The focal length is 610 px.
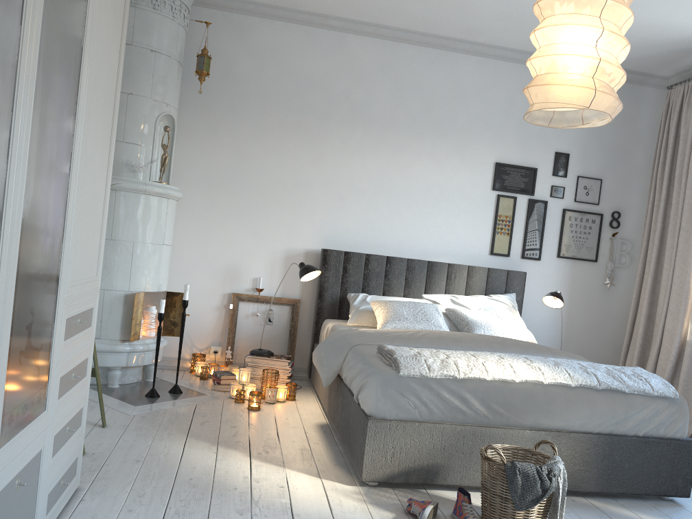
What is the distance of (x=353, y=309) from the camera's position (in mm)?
4383

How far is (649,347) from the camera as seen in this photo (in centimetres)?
478

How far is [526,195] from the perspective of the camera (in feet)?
16.7

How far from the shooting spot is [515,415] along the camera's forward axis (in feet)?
9.02

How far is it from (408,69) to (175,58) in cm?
184

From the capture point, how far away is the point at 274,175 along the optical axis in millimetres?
4743

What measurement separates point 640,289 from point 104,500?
4288 millimetres

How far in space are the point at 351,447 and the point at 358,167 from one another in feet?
8.28

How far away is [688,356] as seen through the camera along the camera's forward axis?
170 inches

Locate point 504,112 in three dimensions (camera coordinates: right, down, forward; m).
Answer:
(1.31, -1.21, 5.04)

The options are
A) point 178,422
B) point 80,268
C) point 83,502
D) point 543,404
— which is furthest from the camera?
point 178,422

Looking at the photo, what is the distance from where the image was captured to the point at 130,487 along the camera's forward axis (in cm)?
242

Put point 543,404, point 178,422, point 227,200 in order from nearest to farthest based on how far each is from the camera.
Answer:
point 543,404 → point 178,422 → point 227,200

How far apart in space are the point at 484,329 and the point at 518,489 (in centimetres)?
195

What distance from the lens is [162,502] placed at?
90.9 inches

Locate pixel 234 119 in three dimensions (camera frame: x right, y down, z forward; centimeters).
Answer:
(-85, -107, 468)

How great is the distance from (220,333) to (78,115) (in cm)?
305

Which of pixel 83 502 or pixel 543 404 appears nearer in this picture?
pixel 83 502

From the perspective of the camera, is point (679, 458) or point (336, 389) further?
point (336, 389)

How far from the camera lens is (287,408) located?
3875 mm

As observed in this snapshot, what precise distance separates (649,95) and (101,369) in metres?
4.87

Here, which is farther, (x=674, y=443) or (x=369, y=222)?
(x=369, y=222)

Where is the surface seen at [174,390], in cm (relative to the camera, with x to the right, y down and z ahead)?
(-111, 85, 393)
